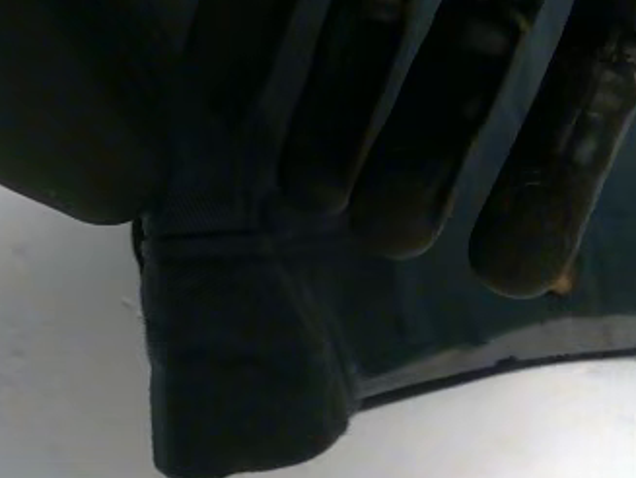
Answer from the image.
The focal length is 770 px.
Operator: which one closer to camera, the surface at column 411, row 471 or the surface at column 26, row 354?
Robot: The surface at column 26, row 354.
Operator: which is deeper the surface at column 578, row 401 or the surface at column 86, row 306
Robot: The surface at column 578, row 401.
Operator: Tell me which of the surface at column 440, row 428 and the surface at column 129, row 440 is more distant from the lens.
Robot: The surface at column 440, row 428.
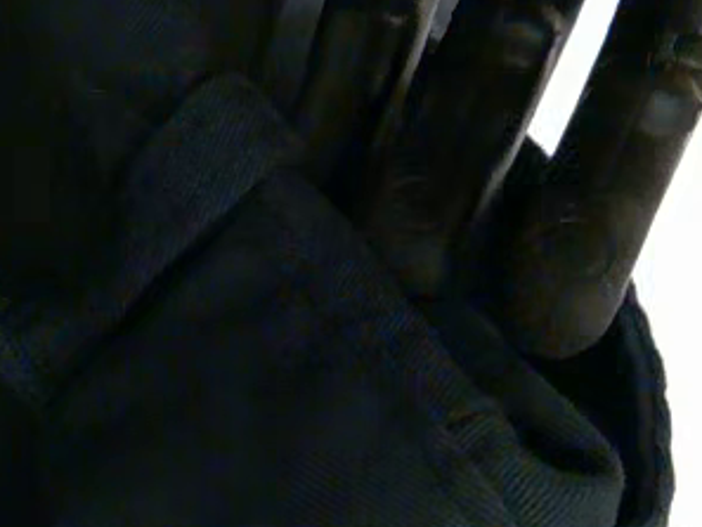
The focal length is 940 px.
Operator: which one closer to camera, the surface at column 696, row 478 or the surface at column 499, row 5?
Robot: The surface at column 499, row 5.
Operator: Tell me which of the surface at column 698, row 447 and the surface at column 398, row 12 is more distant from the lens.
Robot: The surface at column 698, row 447.
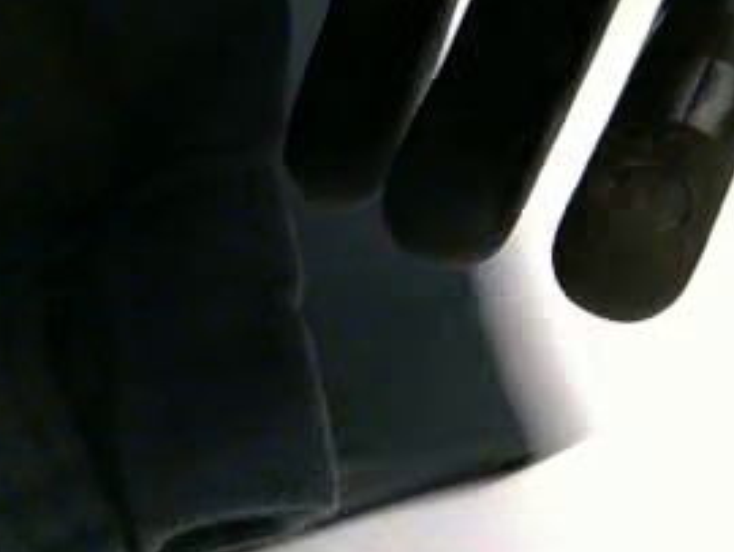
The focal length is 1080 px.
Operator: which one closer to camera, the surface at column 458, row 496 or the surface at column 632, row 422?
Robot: The surface at column 458, row 496.
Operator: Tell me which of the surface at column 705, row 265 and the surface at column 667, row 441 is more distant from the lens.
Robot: The surface at column 705, row 265.
